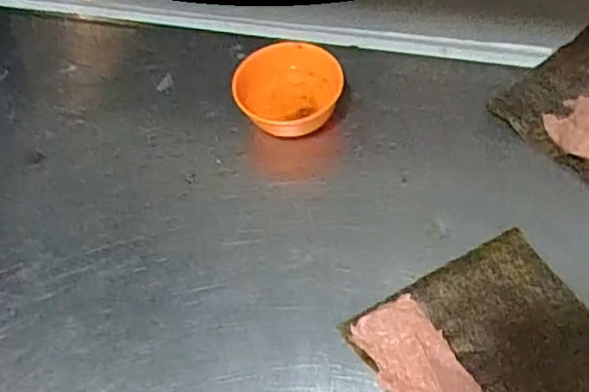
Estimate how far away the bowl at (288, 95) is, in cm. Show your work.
Opposite edges: (231, 89), (344, 89)
Physical size ≈ 11.2 cm
Size in the image = 344 - 231 = 113 px
Focal length ≈ 620 px
Distance from the camera = focal length × physical size / size in the image = 620 × 11.2 / 113 = 61.5 cm
